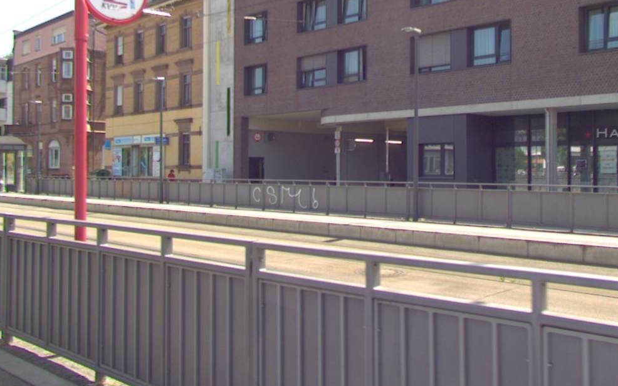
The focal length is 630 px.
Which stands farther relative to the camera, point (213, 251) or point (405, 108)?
point (405, 108)

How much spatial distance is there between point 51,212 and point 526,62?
1907 cm

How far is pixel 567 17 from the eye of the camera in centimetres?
2194

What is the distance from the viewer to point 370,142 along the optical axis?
3551 cm

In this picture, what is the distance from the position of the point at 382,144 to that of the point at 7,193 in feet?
70.0

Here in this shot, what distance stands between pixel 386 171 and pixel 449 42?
11.9m

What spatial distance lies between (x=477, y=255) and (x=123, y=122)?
39.8m

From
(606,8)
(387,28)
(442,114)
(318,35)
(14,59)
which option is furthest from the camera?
(14,59)

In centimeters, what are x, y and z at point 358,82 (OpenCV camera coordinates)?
(243, -522, 3000)

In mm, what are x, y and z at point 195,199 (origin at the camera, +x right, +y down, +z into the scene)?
(-4004, 206, 22542)

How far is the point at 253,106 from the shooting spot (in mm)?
35416

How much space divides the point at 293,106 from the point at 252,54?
4711 mm

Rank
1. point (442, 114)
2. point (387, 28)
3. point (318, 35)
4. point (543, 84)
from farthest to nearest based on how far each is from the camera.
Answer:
point (318, 35), point (387, 28), point (442, 114), point (543, 84)

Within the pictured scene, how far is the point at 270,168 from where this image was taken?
125 ft

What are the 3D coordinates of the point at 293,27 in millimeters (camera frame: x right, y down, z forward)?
(-849, -8538, 32910)

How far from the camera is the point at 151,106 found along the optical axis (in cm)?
4405

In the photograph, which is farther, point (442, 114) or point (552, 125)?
point (442, 114)

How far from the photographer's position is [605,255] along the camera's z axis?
991 centimetres

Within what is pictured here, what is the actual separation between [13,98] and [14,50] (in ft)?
15.1

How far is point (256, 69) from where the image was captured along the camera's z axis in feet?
117

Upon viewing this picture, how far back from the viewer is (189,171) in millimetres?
40552

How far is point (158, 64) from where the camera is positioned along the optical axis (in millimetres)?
43202

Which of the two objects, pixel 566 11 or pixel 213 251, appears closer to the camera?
pixel 213 251
